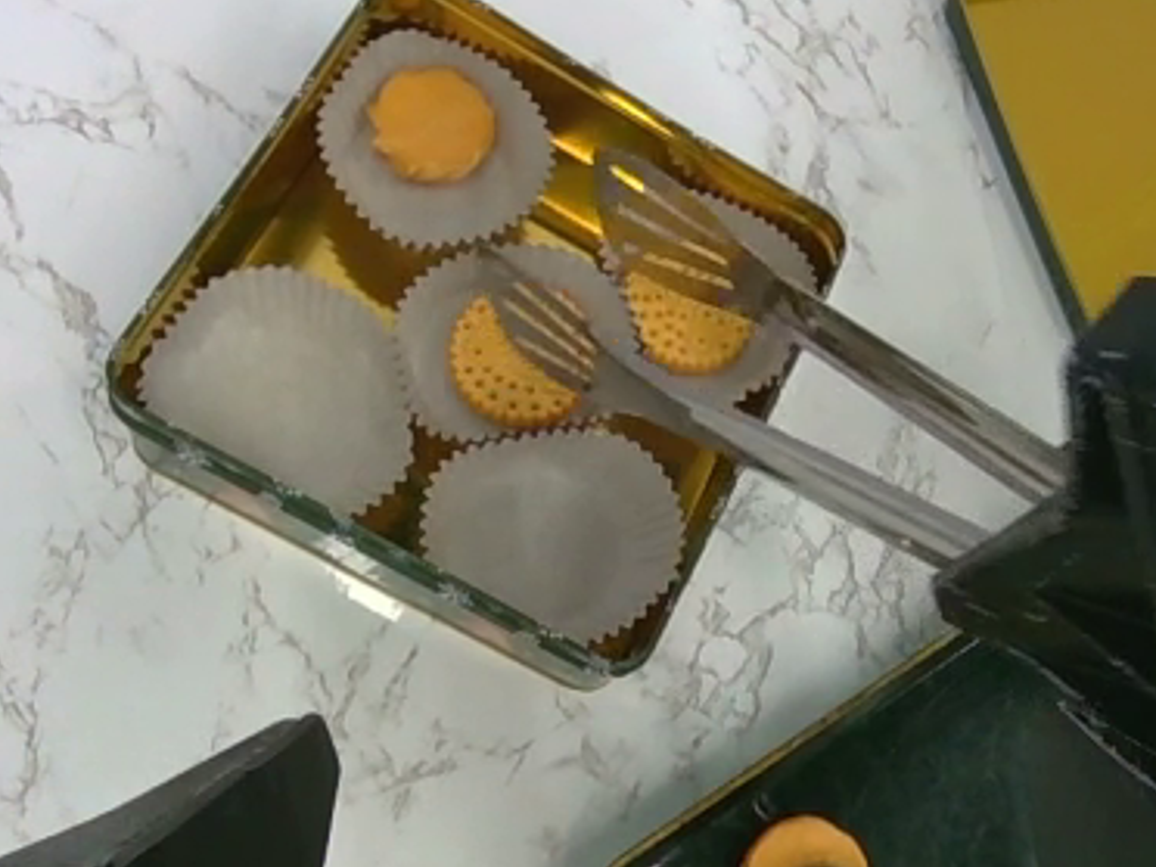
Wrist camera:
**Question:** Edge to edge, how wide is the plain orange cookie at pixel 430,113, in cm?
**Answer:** 4 centimetres.

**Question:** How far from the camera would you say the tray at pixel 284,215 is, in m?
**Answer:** 0.39 metres.

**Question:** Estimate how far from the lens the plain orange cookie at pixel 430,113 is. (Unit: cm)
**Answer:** 39 centimetres.

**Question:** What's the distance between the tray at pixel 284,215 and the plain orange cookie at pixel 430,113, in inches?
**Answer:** 2 inches.

